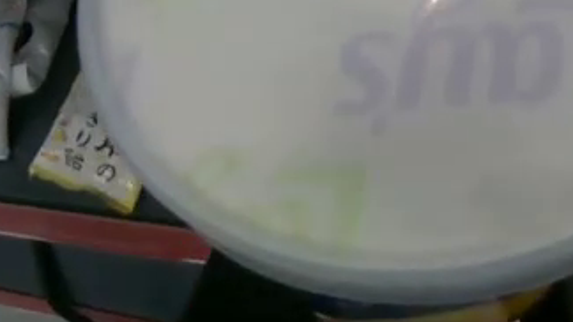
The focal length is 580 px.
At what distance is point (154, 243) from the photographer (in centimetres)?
56.8

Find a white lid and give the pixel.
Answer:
(420, 36)

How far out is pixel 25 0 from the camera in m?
0.667

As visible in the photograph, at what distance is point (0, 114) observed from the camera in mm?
642

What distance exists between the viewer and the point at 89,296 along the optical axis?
1.026 metres

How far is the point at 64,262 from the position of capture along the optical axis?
1.065 m

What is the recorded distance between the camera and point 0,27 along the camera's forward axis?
0.661m

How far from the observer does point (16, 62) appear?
25.76 inches
